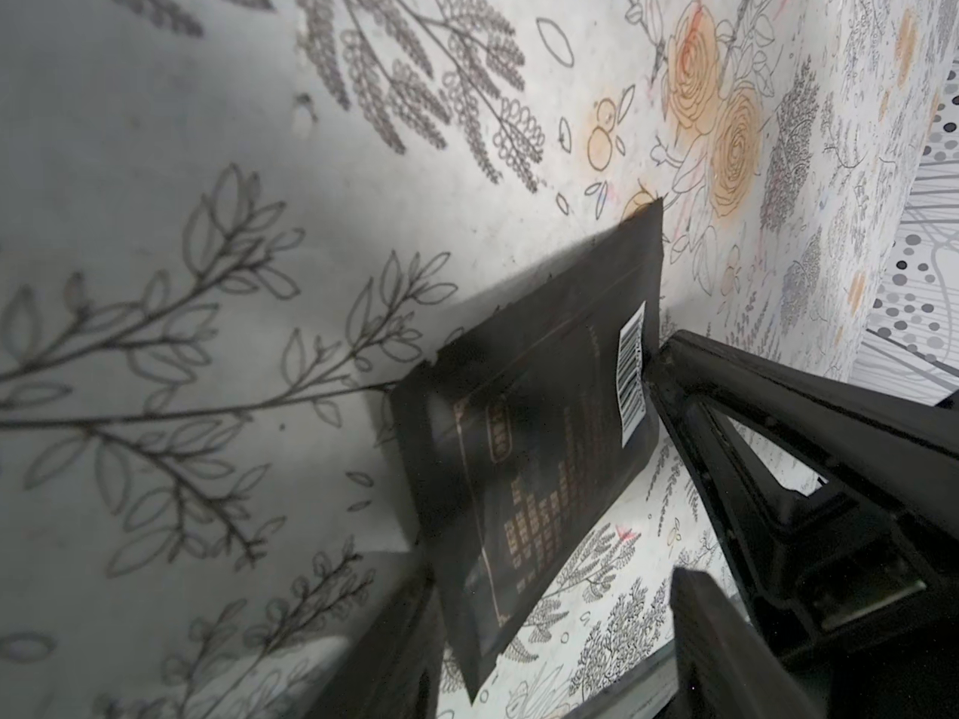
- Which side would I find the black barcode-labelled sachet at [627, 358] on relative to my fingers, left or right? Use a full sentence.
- Relative to my fingers, the black barcode-labelled sachet at [627, 358] is on my right.
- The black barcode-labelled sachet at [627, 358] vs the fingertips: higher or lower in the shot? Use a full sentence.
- In the shot, the black barcode-labelled sachet at [627, 358] appears higher than the fingertips.
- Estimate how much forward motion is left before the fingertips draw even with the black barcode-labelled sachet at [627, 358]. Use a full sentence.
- In the pointing direction, the distance still to close between the jaws and the black barcode-labelled sachet at [627, 358] is 5 cm.
